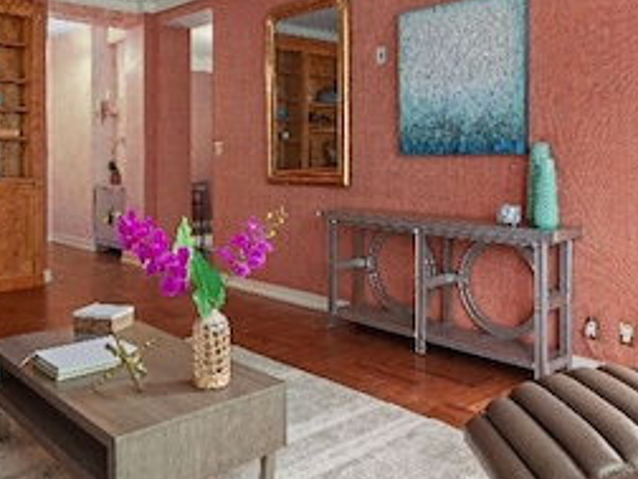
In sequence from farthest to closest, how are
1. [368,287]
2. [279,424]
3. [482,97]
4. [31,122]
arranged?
[31,122] > [368,287] > [482,97] > [279,424]

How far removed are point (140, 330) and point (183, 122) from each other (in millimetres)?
4408

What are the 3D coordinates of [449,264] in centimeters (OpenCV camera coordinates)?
(75, 12, 392)

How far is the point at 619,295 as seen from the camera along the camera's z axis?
3.23 metres

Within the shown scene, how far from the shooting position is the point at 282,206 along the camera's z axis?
5087 mm

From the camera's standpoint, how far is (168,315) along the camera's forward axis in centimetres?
459

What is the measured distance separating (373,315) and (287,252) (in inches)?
45.6

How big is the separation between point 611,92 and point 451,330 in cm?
150

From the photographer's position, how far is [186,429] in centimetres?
192

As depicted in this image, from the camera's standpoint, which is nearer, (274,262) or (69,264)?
(274,262)

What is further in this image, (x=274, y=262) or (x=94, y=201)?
(x=94, y=201)

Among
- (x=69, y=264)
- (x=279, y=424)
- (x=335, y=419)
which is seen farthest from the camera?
(x=69, y=264)

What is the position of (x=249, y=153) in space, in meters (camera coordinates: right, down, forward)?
(-0.55, -0.72, 5.38)

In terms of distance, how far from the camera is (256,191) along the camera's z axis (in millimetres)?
5355

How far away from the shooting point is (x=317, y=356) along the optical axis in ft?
12.5

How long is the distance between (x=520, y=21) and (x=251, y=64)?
8.00ft

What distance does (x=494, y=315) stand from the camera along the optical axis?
374 cm

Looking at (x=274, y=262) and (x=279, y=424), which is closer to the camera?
(x=279, y=424)

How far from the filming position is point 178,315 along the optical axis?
181 inches

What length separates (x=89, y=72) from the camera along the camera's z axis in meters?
7.63

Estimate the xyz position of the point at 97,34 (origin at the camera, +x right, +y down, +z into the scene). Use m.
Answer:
(-2.52, -2.36, 7.47)

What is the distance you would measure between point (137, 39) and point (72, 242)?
2.80 m

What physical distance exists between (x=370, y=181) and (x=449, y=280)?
37.8 inches
